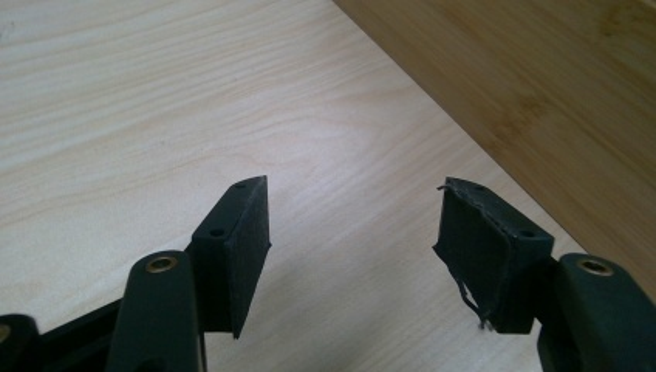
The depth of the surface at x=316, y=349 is 4 in.
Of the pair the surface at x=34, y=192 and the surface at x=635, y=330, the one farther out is the surface at x=34, y=192.
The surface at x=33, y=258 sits 4 in from the camera.
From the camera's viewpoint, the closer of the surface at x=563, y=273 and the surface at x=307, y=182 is the surface at x=563, y=273.
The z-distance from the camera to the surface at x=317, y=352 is 4 in.
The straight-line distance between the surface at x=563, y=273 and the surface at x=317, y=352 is 3 in.
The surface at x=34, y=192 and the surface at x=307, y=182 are 4 in apart.
